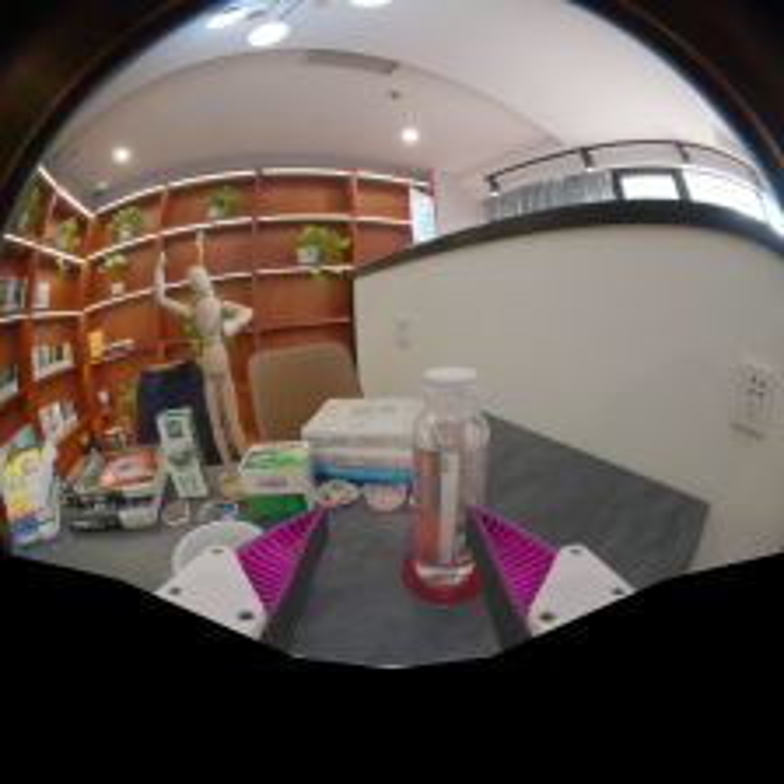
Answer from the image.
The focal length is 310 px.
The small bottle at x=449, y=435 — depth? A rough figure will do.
8 inches
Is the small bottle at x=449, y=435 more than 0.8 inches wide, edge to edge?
Yes
